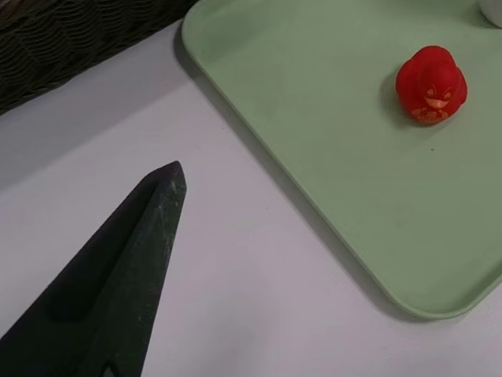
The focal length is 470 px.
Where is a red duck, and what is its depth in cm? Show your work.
Location: (432, 90)
Opposite edges: (412, 57), (448, 116)
Span in the image = √((448 - 412)² + (116 - 57)²) = 69 px
True span ≈ 4.5 cm
Depth = focal length · true span / span in the image = 470 · 4.5 / 69 = 30.7 cm
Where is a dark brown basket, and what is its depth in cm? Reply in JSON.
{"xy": [0, 9], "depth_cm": 21.4}
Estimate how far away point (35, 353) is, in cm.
6.8
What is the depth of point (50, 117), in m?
0.300
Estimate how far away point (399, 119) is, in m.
0.311
